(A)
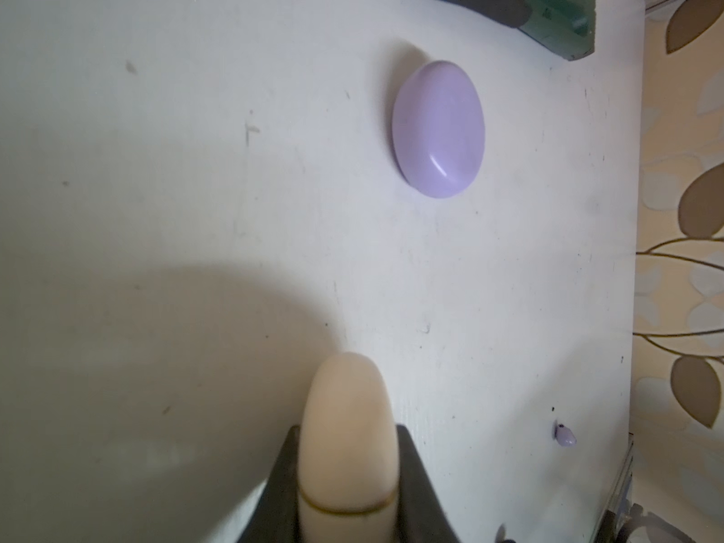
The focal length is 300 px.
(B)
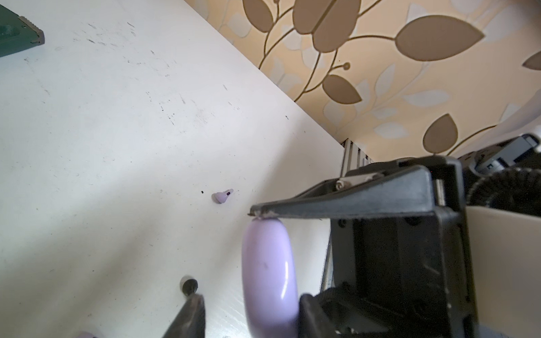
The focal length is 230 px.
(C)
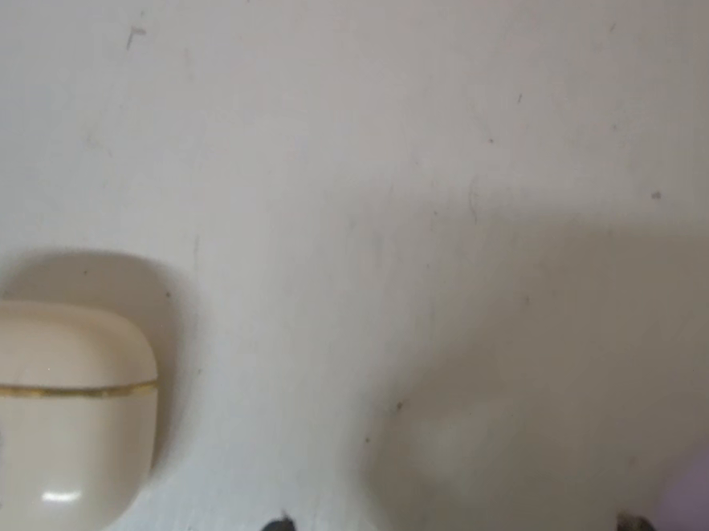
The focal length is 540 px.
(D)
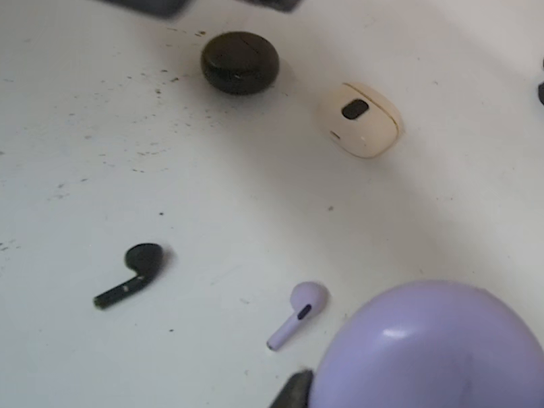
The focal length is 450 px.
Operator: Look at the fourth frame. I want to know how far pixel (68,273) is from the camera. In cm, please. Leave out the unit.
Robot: 25.9
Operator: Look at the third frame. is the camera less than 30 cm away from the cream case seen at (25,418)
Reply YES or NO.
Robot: YES.
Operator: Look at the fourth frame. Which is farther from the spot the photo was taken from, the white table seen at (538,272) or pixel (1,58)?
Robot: pixel (1,58)
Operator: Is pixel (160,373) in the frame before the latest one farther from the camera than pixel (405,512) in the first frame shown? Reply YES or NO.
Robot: YES.
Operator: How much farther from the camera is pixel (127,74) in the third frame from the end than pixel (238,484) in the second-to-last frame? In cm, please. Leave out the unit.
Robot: 20.9
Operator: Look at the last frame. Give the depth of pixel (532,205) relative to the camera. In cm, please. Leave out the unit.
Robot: 27.0
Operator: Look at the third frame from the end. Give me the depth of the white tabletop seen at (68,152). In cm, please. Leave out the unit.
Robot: 23.1
